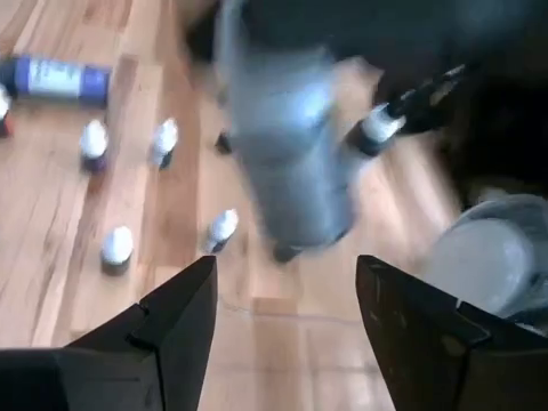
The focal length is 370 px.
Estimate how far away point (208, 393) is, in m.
0.24
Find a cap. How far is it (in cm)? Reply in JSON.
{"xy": [480, 263], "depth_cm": 30.1}
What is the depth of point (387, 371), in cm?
8.7
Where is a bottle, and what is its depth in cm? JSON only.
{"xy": [33, 75], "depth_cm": 29.2}
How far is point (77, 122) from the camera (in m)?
0.32
